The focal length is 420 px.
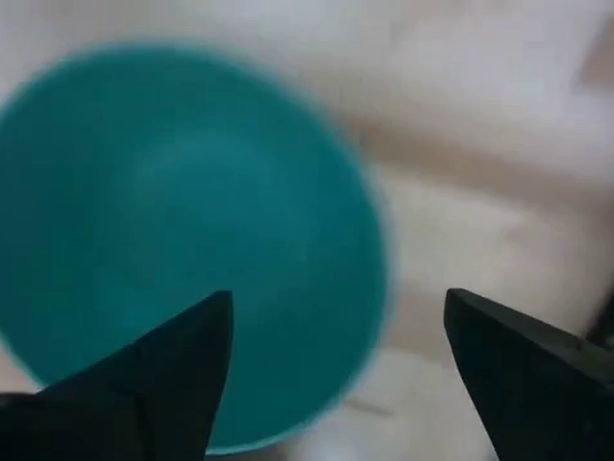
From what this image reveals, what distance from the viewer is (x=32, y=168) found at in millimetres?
152

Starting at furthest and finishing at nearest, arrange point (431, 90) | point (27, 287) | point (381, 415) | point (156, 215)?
point (381, 415)
point (156, 215)
point (431, 90)
point (27, 287)

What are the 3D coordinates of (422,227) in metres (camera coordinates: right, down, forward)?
(0.056, -0.002, 0.202)

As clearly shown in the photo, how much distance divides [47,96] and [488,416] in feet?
0.523

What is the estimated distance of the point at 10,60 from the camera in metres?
0.192

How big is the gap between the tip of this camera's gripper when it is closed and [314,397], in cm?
7.6

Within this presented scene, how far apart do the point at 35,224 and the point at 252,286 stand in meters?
0.099

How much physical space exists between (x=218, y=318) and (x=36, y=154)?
4.33 inches

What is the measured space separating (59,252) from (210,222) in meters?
0.067

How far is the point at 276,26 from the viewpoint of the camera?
17.9 centimetres

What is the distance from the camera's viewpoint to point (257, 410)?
0.176 m

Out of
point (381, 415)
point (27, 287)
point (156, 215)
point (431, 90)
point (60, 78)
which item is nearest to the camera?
point (60, 78)

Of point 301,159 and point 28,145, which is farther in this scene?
point 301,159

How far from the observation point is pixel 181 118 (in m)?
0.180

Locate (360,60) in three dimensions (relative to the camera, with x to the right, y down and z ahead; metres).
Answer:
(0.023, -0.074, 0.181)

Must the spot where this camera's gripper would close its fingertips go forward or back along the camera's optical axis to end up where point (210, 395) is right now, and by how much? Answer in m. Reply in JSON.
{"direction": "back", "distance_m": 0.023}

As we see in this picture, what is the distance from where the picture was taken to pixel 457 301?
0.329ft

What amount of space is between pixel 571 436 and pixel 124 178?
0.189m

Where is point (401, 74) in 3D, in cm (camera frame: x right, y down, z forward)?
(4.1, -6.8, 18.2)

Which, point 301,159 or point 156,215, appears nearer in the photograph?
point 301,159

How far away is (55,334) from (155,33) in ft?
0.448

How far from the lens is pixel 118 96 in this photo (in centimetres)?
15.5

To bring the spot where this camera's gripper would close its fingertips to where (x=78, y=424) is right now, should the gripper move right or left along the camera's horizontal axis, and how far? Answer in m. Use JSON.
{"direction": "left", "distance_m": 0.033}

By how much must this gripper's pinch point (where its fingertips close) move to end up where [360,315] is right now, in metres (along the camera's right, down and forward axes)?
(0.013, 0.015, 0.058)

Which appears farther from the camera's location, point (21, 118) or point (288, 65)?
point (288, 65)

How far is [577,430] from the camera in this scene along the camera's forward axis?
6.4 centimetres

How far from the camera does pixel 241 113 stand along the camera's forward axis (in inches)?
6.97
